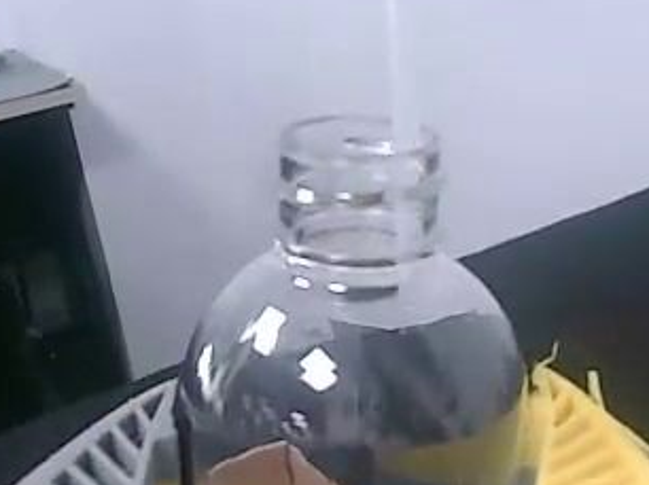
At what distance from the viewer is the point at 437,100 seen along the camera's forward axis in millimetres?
1075

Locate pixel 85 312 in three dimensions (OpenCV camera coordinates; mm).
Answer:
(-404, 118, 1634)

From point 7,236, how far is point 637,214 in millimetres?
1188

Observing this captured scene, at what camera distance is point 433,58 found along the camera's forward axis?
3.470ft

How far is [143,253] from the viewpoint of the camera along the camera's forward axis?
1.637 meters

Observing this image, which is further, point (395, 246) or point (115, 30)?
point (115, 30)

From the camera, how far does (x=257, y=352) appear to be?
11.1cm

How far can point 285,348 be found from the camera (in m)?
0.109

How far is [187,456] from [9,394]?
1567 millimetres

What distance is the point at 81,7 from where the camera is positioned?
62.07 inches

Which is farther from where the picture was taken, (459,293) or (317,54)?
(317,54)

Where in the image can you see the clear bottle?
[348,433]

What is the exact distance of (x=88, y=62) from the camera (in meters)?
1.593

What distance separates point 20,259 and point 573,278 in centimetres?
119.2

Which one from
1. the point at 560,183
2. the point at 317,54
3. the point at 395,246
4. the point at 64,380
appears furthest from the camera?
the point at 64,380

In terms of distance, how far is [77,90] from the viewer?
1.551 m

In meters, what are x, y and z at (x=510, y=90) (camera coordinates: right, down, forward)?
(0.188, -0.155, 0.976)
